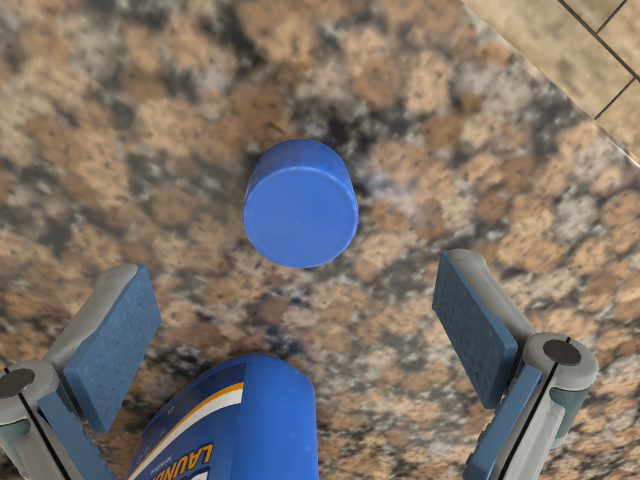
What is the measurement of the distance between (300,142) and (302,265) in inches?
2.51

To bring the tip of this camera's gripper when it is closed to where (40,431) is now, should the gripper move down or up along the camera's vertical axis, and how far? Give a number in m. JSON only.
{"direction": "down", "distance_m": 0.022}

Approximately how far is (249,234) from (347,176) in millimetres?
57

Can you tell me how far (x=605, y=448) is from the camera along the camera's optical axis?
1.218 ft

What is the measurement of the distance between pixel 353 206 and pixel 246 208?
1.99 inches

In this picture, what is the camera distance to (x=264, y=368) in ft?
0.880

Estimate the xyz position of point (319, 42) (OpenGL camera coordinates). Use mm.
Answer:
(0, 94, -185)

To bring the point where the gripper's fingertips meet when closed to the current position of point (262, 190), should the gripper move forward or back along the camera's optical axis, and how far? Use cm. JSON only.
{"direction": "forward", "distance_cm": 4.4}

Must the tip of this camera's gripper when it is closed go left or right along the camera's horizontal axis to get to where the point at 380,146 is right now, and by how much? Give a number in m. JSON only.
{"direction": "right", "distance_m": 0.041}

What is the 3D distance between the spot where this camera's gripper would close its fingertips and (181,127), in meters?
0.118

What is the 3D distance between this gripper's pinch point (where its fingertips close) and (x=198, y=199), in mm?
114

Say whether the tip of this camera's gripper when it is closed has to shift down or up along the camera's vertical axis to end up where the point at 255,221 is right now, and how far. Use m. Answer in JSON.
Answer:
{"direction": "up", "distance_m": 0.024}

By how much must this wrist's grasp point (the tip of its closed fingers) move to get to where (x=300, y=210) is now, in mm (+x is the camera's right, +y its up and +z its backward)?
(-1, 29, -50)

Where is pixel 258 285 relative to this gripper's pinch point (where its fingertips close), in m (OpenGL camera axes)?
(-0.032, -0.014, -0.120)

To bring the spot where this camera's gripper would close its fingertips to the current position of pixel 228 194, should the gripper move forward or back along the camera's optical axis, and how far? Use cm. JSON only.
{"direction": "forward", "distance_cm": 8.7}

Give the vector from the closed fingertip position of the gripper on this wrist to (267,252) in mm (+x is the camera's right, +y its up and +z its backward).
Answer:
(-18, 9, -61)

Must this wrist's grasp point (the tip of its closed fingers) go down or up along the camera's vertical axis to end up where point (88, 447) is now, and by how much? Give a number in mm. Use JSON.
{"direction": "down", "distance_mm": 23}

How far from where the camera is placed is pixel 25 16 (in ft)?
0.572

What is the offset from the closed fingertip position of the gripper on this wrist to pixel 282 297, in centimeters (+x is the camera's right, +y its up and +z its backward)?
(-1.7, -2.3, -12.6)

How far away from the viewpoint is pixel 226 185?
219 millimetres
